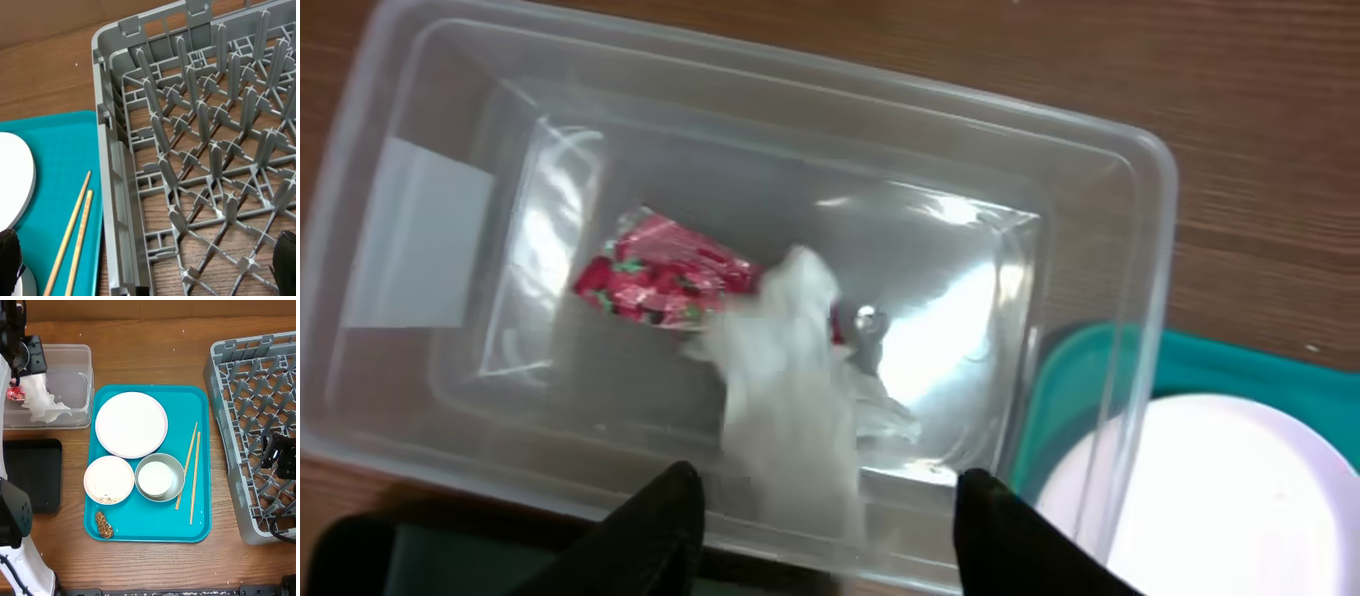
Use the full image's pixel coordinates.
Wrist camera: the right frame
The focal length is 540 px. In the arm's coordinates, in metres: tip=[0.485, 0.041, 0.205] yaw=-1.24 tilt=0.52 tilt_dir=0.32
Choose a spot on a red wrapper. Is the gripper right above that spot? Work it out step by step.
Red wrapper: at (658, 277)
Spot straight below the gripper: (827, 396)
Error right in the image ≈ -0.080 m
Error up in the image ≈ 0.053 m
Image right, in the arm's axes = (cos(yaw), sin(yaw)) = (cos(-1.24), sin(-1.24)) = (0.325, -0.946)
Image up, in the arm's axes = (-sin(yaw), cos(yaw)) = (0.946, 0.325)
Move = error right × image right + error up × image up = -0.080 × (0.325, -0.946) + 0.053 × (0.946, 0.325) = (0.024, 0.093) m
New position = tip + move = (0.485, 0.041) + (0.024, 0.093) = (0.509, 0.134) m
Length of the move = √(0.024² + 0.093²) = 0.096 m
Lined up (within 0.02 m)? 0.096 ≥ 0.02, so no
